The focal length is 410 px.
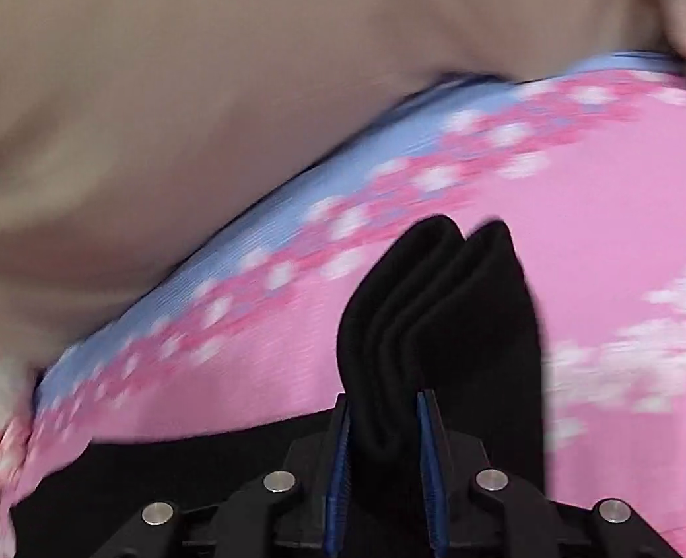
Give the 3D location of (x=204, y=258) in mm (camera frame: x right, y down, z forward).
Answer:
(-198, -30, 557)

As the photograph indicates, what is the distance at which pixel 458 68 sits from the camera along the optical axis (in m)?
0.41

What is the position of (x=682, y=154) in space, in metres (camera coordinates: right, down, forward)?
(0.271, -0.107, 0.233)

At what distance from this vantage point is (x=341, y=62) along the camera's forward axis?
0.37 meters

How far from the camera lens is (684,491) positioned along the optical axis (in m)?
0.12

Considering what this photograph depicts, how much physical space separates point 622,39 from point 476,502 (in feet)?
1.63

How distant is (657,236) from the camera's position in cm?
21.2

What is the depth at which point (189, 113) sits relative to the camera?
0.36m

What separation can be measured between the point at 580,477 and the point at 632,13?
465 millimetres

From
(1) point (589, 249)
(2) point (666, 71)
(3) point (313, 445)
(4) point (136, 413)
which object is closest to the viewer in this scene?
(3) point (313, 445)

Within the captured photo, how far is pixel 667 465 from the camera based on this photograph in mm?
134

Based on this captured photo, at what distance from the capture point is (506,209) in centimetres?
30.7

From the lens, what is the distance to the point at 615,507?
0.06 meters

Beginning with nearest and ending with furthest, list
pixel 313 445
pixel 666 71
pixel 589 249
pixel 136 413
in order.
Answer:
1. pixel 313 445
2. pixel 589 249
3. pixel 666 71
4. pixel 136 413

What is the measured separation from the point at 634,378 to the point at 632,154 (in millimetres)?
200

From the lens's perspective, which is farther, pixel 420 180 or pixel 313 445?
pixel 420 180

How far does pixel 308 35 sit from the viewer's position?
1.095 ft

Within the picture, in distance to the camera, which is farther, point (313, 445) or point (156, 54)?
point (156, 54)

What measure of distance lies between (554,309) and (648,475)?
12.0 centimetres

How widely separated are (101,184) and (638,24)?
2.057 ft

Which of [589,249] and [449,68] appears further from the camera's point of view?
[449,68]

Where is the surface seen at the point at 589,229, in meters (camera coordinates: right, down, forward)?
(0.174, -0.037, 0.250)

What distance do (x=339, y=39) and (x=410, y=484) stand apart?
0.38 meters
